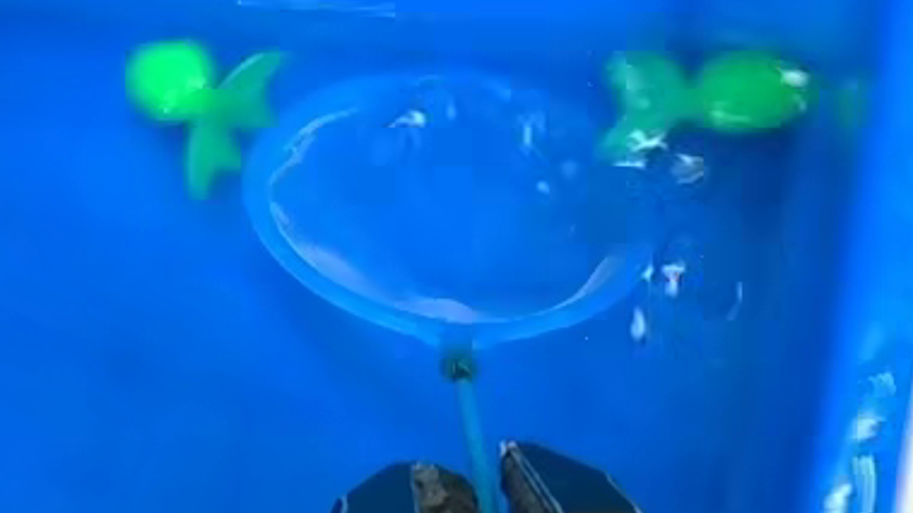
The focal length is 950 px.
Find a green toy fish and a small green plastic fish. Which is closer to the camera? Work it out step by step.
Green toy fish: at (172, 73), depth: about 18.9 cm
Small green plastic fish: at (740, 90), depth: about 16.8 cm
Comparison: 16.8 < 18.9
Closer to the camera: small green plastic fish
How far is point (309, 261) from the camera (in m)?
0.171
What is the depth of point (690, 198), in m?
0.165
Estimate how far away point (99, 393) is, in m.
0.185
